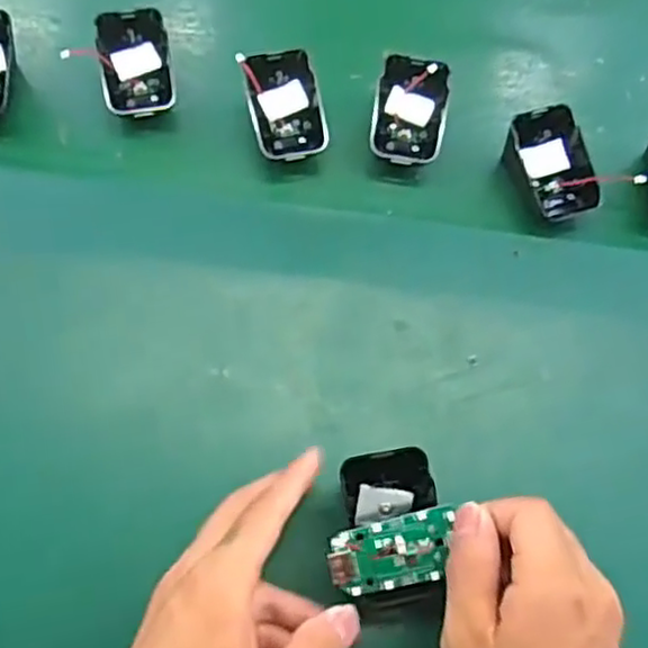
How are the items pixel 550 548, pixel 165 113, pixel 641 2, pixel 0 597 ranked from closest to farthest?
pixel 550 548 → pixel 0 597 → pixel 165 113 → pixel 641 2

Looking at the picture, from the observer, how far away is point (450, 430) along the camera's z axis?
40.6 centimetres

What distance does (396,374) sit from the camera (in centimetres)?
41.8

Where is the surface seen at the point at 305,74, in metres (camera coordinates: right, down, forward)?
(-0.012, -0.158, 0.469)

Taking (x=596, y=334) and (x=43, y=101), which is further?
(x=43, y=101)

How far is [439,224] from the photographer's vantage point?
463 millimetres

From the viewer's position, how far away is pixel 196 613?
0.284 metres

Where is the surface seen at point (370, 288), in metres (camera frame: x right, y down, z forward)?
(0.027, -0.021, 0.438)

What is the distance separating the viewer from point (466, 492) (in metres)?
0.397

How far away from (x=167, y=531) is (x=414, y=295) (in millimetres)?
189

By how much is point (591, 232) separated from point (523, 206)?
0.153ft

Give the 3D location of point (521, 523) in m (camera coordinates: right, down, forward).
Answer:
(0.085, 0.086, 0.326)

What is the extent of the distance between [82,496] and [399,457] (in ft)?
0.548

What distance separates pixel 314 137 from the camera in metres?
0.471

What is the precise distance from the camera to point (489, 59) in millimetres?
527

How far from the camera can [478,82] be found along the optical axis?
521 mm

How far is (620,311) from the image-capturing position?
444 millimetres

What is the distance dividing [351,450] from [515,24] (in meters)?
0.347

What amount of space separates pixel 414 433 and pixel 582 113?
0.264m

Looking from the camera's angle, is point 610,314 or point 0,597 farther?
point 610,314

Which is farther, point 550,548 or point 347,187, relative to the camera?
point 347,187

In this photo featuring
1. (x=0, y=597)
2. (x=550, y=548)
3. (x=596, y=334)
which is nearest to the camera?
(x=550, y=548)

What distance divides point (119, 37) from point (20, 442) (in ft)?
0.856
